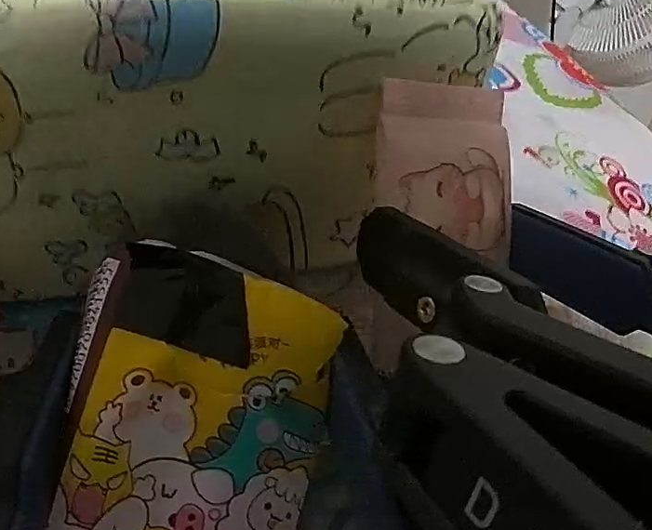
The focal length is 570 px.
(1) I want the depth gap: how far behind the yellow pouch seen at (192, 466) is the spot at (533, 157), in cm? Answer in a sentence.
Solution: The distance from the camera to the spot at (533, 157) exceeds that to the yellow pouch seen at (192, 466) by 18.4 cm.
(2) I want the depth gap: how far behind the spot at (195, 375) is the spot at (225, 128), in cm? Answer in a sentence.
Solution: The distance from the camera to the spot at (225, 128) exceeds that to the spot at (195, 375) by 3.4 cm.
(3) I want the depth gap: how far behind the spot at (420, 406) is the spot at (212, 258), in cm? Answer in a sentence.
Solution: The distance from the camera to the spot at (212, 258) exceeds that to the spot at (420, 406) by 4.0 cm.
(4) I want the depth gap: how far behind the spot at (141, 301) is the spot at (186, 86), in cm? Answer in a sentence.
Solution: The distance from the camera to the spot at (186, 86) exceeds that to the spot at (141, 301) by 2.0 cm.
